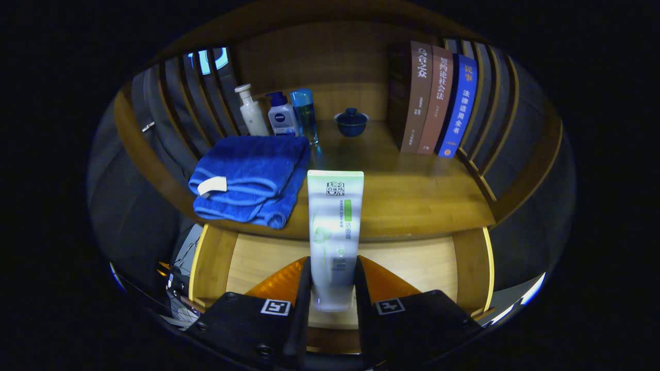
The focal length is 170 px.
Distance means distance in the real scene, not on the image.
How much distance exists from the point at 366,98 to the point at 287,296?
1.452ft

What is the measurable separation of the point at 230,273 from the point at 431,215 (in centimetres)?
40.0

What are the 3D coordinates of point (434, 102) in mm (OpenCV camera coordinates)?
(165, -168, 200)

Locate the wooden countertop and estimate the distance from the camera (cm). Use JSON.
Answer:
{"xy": [413, 190], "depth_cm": 24.1}

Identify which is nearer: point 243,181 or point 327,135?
point 243,181

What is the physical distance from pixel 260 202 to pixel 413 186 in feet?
0.739

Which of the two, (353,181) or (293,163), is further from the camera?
(293,163)

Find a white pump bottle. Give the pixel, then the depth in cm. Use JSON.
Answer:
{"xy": [251, 110], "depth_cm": 27.0}

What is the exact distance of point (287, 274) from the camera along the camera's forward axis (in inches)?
4.12

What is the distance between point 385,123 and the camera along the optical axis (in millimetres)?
386

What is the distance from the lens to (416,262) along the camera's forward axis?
26.5 cm

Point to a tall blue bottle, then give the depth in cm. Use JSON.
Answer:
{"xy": [304, 113], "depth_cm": 27.1}

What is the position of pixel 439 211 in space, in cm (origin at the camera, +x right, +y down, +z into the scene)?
(15.4, 3.2, 21.1)

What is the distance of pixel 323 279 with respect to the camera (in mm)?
114

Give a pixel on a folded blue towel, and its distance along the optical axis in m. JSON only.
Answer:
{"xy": [250, 178], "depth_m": 0.200}

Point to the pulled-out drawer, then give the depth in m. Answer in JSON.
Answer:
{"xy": [257, 260], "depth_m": 0.294}

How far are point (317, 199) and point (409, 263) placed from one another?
26.3cm

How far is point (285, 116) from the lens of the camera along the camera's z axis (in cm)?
30.2

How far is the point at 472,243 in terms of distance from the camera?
21.0 centimetres

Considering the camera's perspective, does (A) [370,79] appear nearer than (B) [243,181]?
No

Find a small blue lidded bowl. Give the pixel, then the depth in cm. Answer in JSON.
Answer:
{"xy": [351, 122], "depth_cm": 30.1}

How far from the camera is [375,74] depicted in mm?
288

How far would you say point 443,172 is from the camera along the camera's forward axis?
260mm
